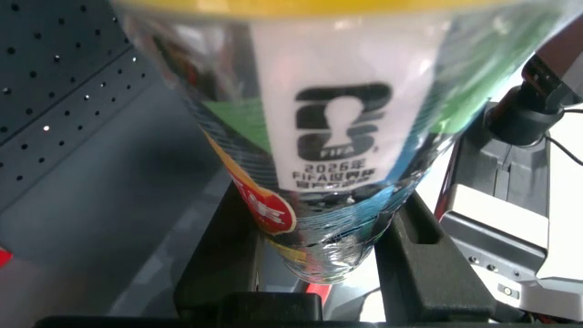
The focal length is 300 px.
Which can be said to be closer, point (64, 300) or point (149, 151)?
point (64, 300)

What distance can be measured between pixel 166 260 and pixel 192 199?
0.06 meters

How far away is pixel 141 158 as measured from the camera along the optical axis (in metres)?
0.33

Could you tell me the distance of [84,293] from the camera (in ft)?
0.81

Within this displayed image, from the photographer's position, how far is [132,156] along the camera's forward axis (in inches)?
12.83

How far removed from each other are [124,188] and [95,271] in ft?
0.28

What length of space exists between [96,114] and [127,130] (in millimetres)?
37

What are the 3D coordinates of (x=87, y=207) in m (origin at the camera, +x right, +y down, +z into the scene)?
(-0.198, 0.039, 0.290)

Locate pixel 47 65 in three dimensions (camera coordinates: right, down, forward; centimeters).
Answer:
(-22.1, -9.3, 27.0)

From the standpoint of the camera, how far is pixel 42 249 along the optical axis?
0.27 m

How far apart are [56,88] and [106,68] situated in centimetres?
5.7

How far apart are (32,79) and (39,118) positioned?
1.47 inches

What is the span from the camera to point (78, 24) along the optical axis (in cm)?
28.2

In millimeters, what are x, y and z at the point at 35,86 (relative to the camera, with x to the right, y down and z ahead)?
(-230, -73, 267)

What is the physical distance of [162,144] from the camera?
0.34 m

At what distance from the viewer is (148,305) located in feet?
0.80

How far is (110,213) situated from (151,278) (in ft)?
0.27

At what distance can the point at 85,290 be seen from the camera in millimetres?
248

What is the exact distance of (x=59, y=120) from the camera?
0.30 m
